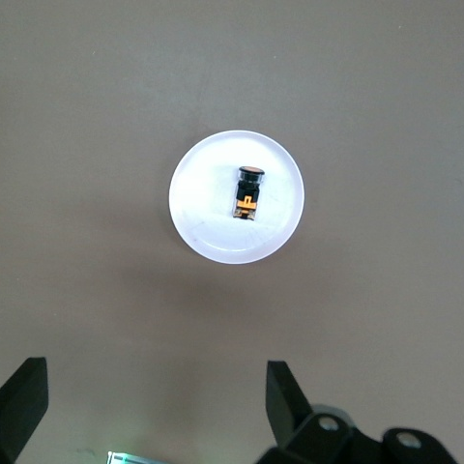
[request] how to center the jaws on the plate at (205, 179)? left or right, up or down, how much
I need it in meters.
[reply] Jog 0.043 m right and 0.093 m up.
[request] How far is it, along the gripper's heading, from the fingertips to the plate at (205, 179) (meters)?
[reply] About 0.374 m, forward only.
